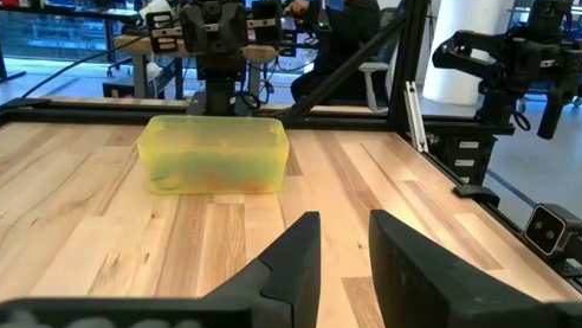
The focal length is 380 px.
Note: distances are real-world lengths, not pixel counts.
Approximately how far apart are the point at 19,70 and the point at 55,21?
0.635m

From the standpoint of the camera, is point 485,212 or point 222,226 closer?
point 222,226

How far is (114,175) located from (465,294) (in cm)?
54.3

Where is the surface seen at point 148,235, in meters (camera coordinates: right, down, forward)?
(-0.149, 0.075, 0.412)

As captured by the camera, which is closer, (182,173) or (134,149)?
(182,173)

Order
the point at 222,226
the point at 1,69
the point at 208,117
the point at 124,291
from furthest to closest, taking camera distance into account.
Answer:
the point at 1,69
the point at 208,117
the point at 222,226
the point at 124,291

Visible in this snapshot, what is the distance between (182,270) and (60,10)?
4301mm

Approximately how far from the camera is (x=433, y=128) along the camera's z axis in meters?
0.797

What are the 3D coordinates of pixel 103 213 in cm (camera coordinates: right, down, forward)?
(-21.0, 5.6, 44.3)

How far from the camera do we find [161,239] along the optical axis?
404mm

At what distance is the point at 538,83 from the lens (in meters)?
0.749

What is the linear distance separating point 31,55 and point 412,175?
15.872 ft

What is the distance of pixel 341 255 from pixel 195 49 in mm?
337

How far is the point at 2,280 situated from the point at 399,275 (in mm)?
381

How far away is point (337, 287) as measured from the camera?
0.353m

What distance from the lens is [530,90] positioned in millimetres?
767

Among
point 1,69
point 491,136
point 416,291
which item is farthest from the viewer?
point 1,69

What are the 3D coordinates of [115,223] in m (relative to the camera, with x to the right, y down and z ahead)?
(-0.190, 0.064, 0.427)

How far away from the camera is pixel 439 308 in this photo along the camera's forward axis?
6.1 centimetres

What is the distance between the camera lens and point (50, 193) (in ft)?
1.568

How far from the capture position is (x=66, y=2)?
399.9 cm

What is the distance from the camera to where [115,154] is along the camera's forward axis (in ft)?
1.955

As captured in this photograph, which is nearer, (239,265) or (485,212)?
(239,265)
